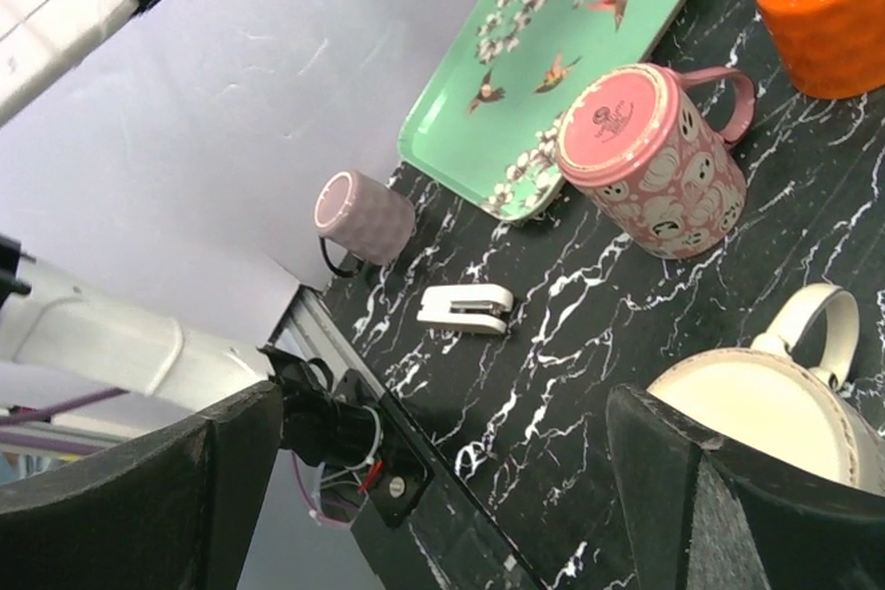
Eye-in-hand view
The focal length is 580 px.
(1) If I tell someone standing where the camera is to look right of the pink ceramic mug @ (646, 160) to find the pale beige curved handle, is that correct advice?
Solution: yes
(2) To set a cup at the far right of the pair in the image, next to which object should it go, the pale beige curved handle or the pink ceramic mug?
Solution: the pale beige curved handle
